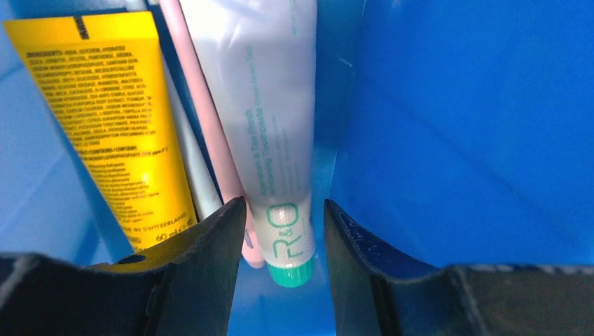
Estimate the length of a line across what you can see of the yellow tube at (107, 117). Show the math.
True size ≈ 4.1 cm
Edges: (69, 139), (165, 86)
Size in the image = sqrt((165 - 69)^2 + (139 - 86)^2) = 110 px
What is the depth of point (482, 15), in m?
0.07
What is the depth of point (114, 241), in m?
0.16
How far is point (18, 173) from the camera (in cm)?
10.1
